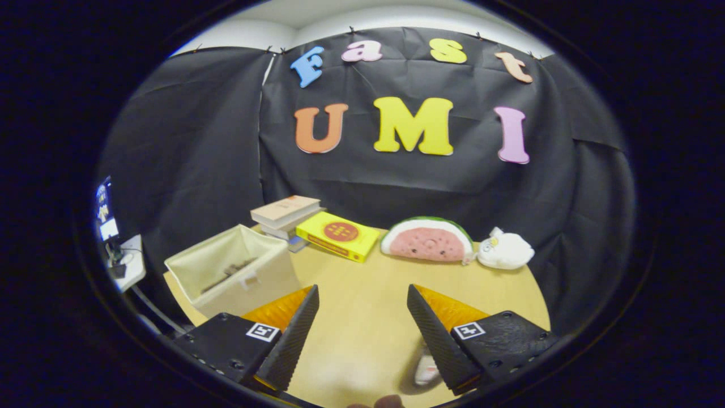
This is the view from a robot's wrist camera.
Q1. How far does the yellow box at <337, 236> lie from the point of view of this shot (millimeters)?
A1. roughly 591 mm

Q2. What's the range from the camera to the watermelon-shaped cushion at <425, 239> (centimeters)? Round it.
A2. roughly 52 cm

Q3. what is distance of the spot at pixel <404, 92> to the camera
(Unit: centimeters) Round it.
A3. roughly 67 cm

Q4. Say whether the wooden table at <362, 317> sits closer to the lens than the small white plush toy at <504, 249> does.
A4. yes

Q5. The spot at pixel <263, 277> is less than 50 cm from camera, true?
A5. yes

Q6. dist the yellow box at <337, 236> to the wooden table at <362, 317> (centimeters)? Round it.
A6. roughly 33 cm

